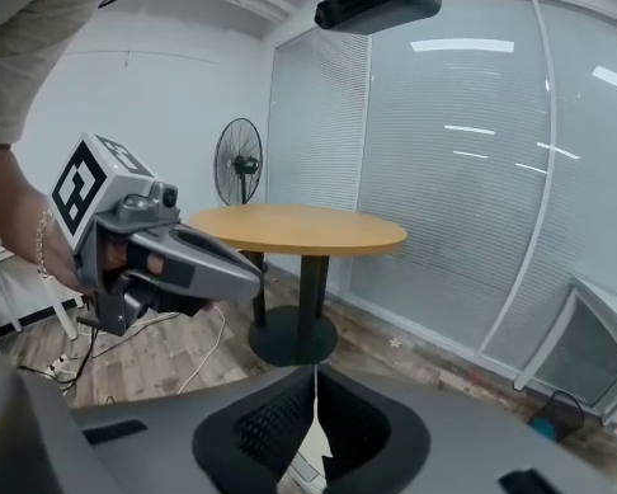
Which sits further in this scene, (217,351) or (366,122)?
(366,122)

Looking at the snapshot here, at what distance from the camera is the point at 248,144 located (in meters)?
1.59

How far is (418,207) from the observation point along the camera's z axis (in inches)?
41.59

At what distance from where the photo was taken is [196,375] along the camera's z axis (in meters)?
0.77

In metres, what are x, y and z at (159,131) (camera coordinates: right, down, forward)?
(-1.263, -1.024, 1.326)

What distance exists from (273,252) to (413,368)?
1054 mm

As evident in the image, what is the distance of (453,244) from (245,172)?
1.66m

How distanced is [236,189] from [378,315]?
1660 millimetres

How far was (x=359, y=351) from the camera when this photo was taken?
1021 mm

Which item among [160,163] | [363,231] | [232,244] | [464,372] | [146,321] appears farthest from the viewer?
[160,163]

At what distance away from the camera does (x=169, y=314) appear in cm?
117.1

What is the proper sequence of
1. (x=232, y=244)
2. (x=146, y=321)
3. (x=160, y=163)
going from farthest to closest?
(x=160, y=163), (x=146, y=321), (x=232, y=244)

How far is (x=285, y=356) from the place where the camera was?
3.101 feet

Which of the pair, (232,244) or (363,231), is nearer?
(232,244)

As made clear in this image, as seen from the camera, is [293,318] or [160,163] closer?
[293,318]

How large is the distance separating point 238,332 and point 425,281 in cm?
123.8

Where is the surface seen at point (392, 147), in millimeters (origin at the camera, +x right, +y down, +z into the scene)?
(509, -621, 1086)

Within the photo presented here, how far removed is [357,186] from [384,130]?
0.40 m

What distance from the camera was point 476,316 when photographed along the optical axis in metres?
0.88

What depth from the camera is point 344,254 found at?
1.583 ft

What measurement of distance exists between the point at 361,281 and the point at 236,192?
138.2 centimetres

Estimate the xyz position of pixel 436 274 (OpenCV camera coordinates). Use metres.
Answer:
(0.782, 0.154, 1.041)

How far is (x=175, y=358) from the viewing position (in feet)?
2.77
